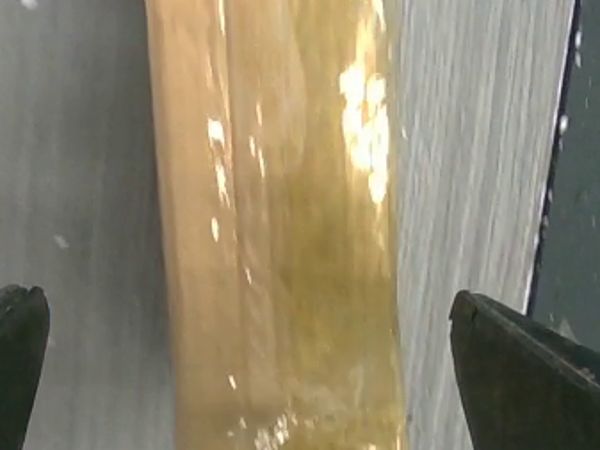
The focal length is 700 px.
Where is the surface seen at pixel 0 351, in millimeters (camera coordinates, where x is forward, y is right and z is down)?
(118, -52, 22)

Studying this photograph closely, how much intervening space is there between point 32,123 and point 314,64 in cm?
12.1

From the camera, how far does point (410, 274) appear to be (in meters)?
0.258

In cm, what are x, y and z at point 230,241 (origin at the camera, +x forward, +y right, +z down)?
(14.7, -1.5, 0.3)

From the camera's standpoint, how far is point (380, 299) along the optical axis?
0.508 feet

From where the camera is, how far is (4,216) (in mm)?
226

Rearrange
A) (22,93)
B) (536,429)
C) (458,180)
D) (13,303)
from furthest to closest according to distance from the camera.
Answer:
(458,180), (22,93), (13,303), (536,429)

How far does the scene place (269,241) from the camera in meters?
0.148

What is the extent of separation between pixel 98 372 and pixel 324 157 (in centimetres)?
13.6

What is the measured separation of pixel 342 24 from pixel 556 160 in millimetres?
149

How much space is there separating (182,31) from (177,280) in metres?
0.051

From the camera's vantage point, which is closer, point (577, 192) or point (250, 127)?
point (250, 127)

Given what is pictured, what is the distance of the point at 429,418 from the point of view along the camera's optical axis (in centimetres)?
26.7

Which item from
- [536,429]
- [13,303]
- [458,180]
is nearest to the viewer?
[536,429]

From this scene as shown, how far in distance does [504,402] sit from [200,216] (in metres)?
0.069

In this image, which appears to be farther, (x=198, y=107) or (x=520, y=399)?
(x=198, y=107)

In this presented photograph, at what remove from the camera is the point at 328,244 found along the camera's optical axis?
0.493 ft

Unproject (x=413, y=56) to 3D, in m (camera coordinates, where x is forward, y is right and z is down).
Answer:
(0.247, 0.040, -0.059)

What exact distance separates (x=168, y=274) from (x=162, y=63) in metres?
0.044

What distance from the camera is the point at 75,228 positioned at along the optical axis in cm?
23.1

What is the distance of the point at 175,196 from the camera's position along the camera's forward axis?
14.4 centimetres

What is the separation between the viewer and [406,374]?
0.862 feet

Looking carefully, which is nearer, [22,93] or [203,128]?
[203,128]
